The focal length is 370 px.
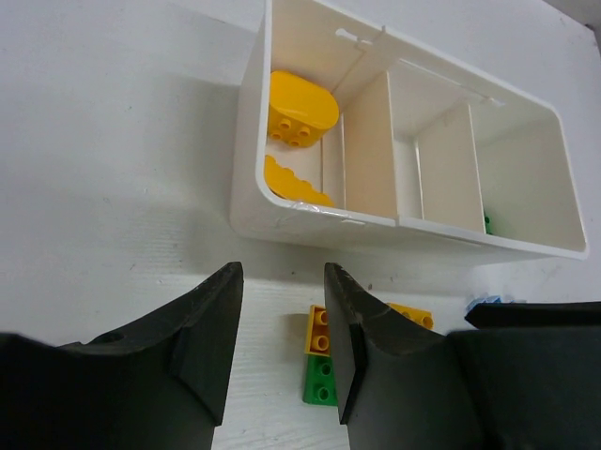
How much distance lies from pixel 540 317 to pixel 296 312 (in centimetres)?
15.0

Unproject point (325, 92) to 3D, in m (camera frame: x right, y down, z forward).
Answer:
(0.018, -0.108, 0.285)

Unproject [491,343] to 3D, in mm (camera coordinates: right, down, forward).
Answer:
(17, 10, 34)

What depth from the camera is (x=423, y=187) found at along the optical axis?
344 mm

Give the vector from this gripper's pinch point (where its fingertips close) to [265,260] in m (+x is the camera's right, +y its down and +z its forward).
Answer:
(-0.021, 0.005, 0.115)

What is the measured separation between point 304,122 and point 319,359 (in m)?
0.170

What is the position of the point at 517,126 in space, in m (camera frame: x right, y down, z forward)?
(0.203, -0.098, 0.342)

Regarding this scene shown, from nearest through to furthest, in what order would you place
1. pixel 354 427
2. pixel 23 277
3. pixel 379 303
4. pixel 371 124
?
pixel 354 427 < pixel 379 303 < pixel 23 277 < pixel 371 124

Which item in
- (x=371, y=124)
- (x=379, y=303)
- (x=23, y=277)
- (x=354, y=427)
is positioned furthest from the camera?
(x=371, y=124)

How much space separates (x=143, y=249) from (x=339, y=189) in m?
0.158

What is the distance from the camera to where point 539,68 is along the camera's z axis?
541 mm

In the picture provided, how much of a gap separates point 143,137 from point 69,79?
57mm

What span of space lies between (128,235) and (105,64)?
12.1 cm

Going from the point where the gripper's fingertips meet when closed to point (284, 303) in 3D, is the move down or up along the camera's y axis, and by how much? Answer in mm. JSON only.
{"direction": "down", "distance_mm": 36}

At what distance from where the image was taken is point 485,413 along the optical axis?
0.100 feet

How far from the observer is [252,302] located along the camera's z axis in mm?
253

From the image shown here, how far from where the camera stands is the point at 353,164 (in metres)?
0.298

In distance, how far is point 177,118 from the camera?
261 millimetres

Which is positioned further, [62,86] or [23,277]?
[62,86]

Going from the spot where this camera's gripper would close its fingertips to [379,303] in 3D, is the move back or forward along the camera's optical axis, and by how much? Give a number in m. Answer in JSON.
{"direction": "back", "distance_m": 0.049}

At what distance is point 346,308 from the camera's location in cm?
9.6

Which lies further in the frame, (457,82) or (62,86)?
(457,82)

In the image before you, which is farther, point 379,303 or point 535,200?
point 535,200

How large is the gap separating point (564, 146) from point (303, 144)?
228mm

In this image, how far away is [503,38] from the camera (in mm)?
515

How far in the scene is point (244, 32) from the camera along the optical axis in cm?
30.8

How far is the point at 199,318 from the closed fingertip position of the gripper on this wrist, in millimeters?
64
